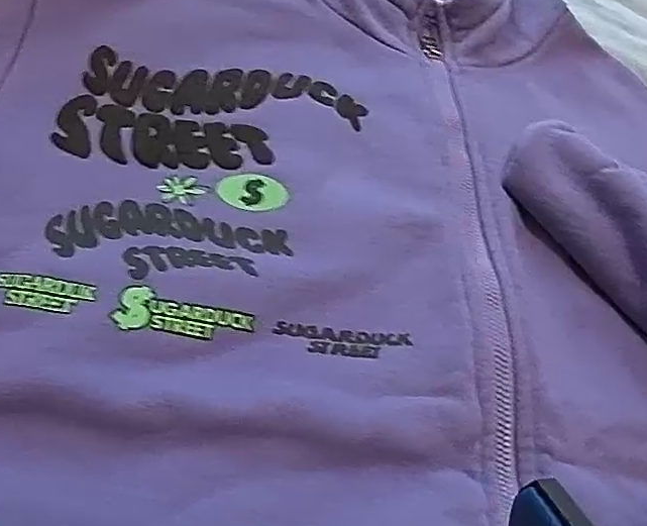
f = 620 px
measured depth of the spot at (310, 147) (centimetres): 27.6
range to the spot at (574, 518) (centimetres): 9.3
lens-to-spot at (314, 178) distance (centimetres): 26.4
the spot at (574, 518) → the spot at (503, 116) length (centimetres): 27.2
